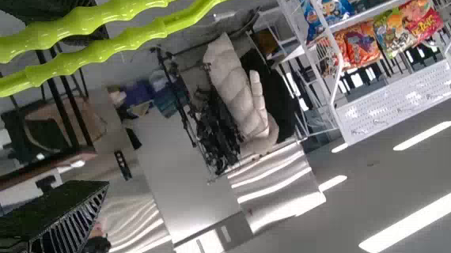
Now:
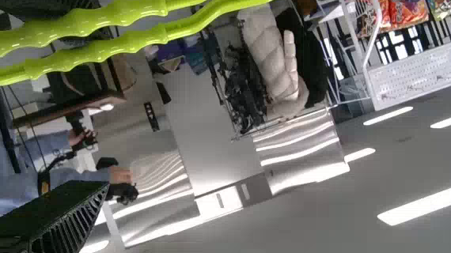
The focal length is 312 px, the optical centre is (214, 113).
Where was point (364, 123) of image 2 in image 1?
[332, 151]
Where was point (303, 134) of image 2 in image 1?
[276, 166]
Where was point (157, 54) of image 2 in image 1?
[124, 101]
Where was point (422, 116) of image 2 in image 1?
[385, 139]
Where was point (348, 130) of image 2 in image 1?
[318, 158]
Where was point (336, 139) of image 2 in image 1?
[309, 169]
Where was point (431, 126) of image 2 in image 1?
[394, 148]
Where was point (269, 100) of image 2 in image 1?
[241, 138]
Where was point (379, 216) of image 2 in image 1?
[360, 245]
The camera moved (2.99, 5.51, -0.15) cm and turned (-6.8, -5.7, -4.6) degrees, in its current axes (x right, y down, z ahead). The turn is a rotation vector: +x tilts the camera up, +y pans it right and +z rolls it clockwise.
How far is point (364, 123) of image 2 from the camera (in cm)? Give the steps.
Same point in image 1: (332, 151)
Lens distortion: small
Corrected for the turn = (332, 151) rotated by (6.8, 5.7, 4.6) degrees = (366, 126)
Disparity in y = 126 - 123 = 3 px, too small to triangulate
Estimated depth ≈ 733.3 cm
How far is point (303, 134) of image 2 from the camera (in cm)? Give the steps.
Same point in image 1: (276, 166)
Lens distortion: small
Corrected for the turn = (276, 166) rotated by (6.8, 5.7, 4.6) degrees = (305, 135)
Disparity in x = 305 - 303 = 2 px, too small to triangulate
Estimated depth ≈ 379.4 cm
